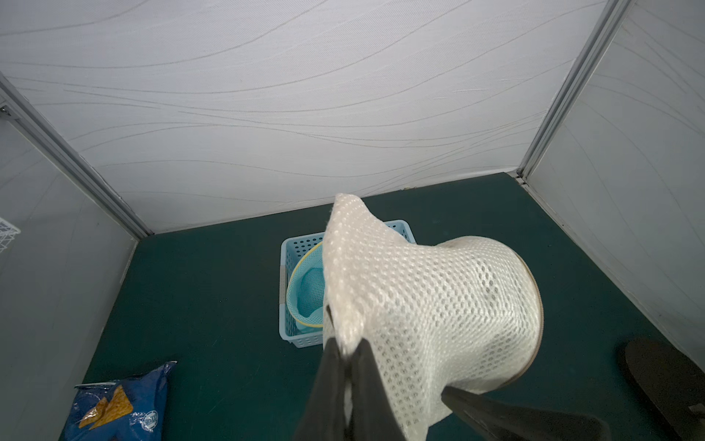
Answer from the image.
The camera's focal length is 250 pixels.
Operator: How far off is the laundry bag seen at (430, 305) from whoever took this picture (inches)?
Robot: 4.5 inches.
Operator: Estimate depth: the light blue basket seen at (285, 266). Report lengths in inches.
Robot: 20.5 inches.
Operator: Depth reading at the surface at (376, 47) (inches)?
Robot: 19.6 inches.
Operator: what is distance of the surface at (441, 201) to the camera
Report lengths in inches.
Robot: 28.8 inches.
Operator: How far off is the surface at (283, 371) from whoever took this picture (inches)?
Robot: 18.6 inches.
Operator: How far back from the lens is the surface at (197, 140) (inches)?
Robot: 22.1 inches.
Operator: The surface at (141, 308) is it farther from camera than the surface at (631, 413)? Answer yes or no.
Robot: Yes.
